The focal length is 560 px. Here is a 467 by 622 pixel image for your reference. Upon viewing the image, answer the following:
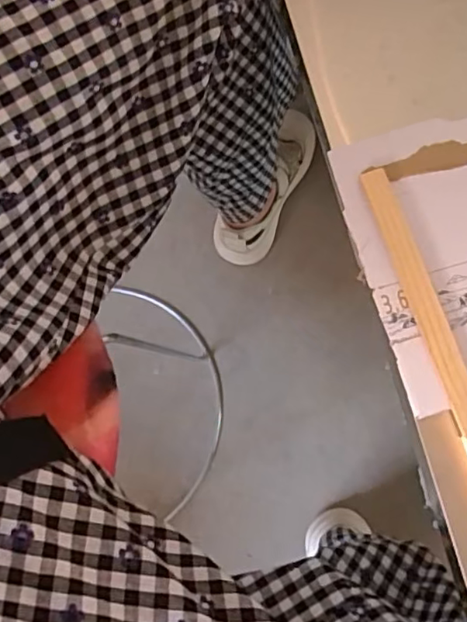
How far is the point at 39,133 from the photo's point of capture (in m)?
0.346

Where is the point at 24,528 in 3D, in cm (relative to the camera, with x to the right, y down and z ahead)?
(-10.2, 10.6, 30.9)

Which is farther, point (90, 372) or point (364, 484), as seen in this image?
point (364, 484)

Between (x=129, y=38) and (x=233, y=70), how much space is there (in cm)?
12.0

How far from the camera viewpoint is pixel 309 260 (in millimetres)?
812

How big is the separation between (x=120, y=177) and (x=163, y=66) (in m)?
0.086

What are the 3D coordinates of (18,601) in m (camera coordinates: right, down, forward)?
(-0.101, 0.136, 0.301)

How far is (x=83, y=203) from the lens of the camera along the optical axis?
40.7 centimetres

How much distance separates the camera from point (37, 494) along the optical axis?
32.1 centimetres

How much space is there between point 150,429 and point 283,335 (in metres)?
0.226

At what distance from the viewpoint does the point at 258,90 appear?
1.585 feet

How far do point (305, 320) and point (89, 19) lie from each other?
0.548 meters

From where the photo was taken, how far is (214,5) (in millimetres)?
346

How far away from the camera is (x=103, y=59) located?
0.350 m

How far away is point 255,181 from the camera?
0.615 m

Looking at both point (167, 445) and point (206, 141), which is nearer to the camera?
point (206, 141)

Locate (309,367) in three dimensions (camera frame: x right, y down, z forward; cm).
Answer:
(11.2, 7.6, 80.9)

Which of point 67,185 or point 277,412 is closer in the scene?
point 67,185

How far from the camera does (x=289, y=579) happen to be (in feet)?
1.345

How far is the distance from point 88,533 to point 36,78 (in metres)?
0.259

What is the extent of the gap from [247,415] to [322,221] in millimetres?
300

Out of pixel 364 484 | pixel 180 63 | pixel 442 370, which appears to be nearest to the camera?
pixel 442 370

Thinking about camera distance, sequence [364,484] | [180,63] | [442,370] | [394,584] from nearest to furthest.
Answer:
[442,370] → [180,63] → [394,584] → [364,484]
